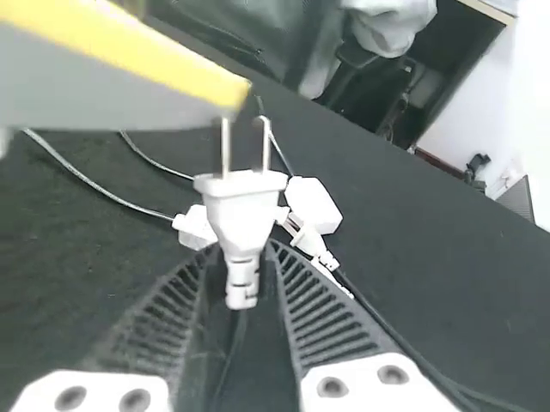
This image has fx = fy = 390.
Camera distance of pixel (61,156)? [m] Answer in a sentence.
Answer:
The camera sees pixel (61,156) at a depth of 0.28 m.
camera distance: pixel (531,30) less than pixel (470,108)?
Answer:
yep
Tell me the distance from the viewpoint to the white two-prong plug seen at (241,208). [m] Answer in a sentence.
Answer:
The scene depth at the white two-prong plug seen at (241,208) is 0.11 m.
